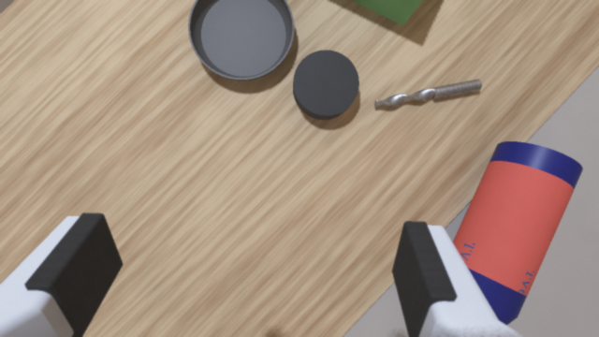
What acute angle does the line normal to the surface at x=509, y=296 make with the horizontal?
~83°.

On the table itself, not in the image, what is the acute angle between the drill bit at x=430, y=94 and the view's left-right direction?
~11°.

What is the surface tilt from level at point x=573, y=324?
~0°.

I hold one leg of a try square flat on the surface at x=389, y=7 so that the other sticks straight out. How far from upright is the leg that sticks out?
~90°.

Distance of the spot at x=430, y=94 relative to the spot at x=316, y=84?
~8.8 centimeters.

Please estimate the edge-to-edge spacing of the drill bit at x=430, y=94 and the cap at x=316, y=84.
~1.6 centimeters.

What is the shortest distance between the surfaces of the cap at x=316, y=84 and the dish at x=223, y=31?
~1.1 centimeters.

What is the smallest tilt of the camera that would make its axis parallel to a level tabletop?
~87°.

